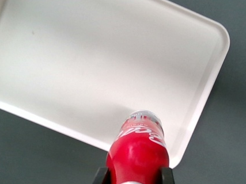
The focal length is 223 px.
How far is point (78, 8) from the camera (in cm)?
36.3
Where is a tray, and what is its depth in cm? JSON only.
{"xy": [75, 51], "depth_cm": 36.9}
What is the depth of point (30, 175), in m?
0.38
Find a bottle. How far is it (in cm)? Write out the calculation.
Location: (136, 161)
Edges: (110, 174), (159, 179)
Size in pixels = √((159 - 110)² + (179 - 174)²) = 49 px
True size ≈ 3.1 cm
Depth = focal length × true size / size in pixels = 223 × 3.1 / 49 = 14.1 cm
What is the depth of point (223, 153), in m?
0.39
